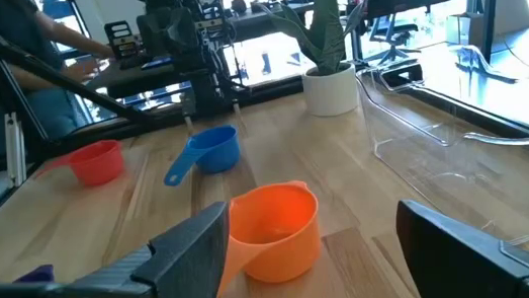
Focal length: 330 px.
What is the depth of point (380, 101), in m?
0.612
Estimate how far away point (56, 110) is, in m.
0.744
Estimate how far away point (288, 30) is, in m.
0.547
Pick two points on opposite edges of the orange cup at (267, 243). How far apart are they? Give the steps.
True span ≈ 8.8 cm
Endpoints: (258, 187), (274, 281)
Span in pixels = √((274 − 258)² + (281 − 187)²) = 95 px
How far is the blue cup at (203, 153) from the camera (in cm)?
46.6
